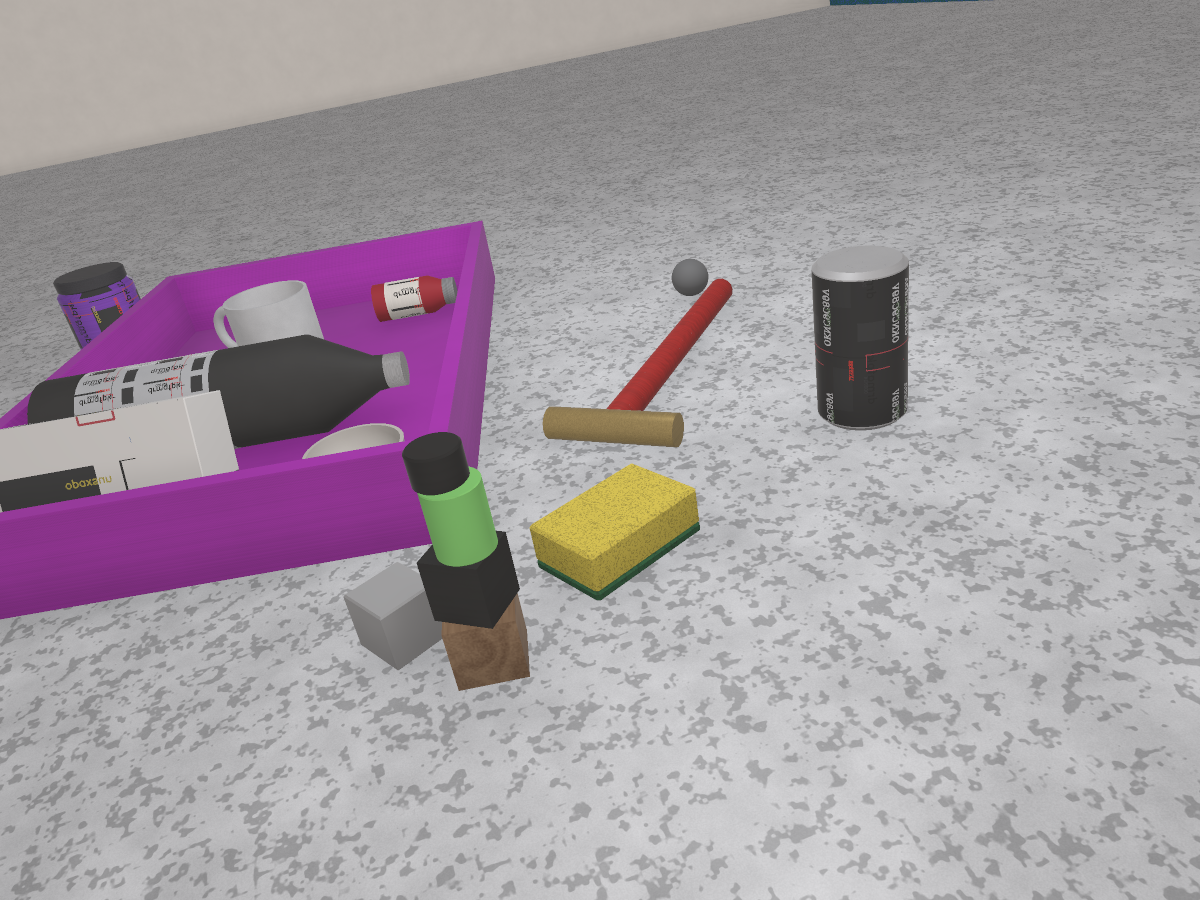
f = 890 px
### Find the distance between the cube at 394,615 and the camera.
~495mm

### How far back from the lens is the hammer at 642,389?
~732mm

### Which has more distance from the camera: the block at 470,587 or the sponge at 615,530?
The sponge

### Is the point at 74,215 nearer to the camera than the point at 485,673, or the other way round?
The point at 485,673

### I need to know which of the point at 436,543 and the point at 29,715 is farther from the camera.
The point at 29,715

### What is the distance between the camera and the point at 354,618?
~518mm

### Check if the point at 596,579 is closer to camera than the point at 483,110. Yes or no?
Yes

